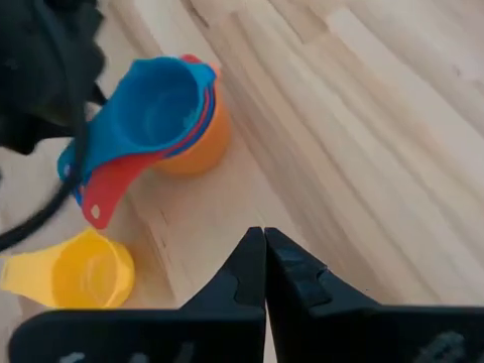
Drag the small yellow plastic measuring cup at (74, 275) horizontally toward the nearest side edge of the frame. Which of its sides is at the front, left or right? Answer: Left.
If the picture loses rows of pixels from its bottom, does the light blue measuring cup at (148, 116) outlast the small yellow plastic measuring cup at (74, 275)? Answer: Yes.
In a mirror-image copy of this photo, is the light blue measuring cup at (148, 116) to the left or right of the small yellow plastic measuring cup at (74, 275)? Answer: Left.
